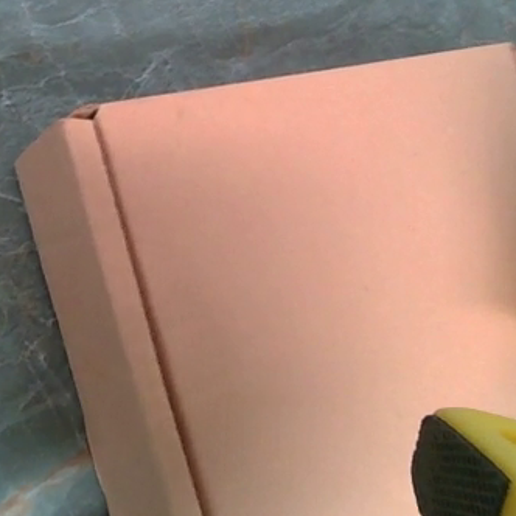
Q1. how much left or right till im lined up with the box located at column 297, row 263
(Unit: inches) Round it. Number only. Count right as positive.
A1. 1

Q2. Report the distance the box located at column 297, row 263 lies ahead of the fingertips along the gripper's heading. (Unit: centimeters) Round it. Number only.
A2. 4

